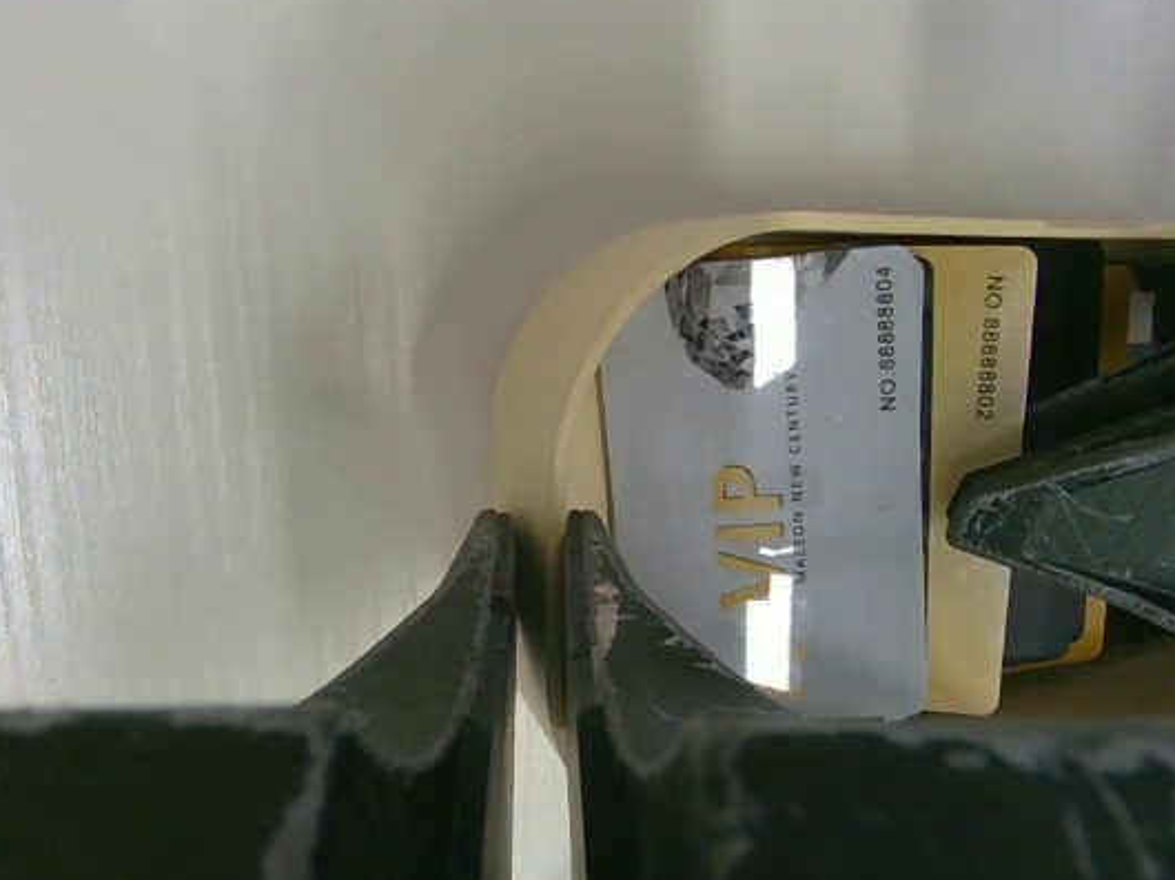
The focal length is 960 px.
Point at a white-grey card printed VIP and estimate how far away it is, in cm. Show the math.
Location: (759, 373)
Edges: (610, 482), (921, 482)
Size in pixels = 921 − 610 = 311 px
Real size ≈ 5.3 cm
Depth = focal length × real size / size in pixels = 960 × 5.3 / 311 = 16.4 cm
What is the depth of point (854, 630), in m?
0.16
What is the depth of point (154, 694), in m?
0.16
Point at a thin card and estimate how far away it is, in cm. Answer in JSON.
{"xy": [981, 273], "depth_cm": 15.7}
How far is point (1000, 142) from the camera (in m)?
0.20
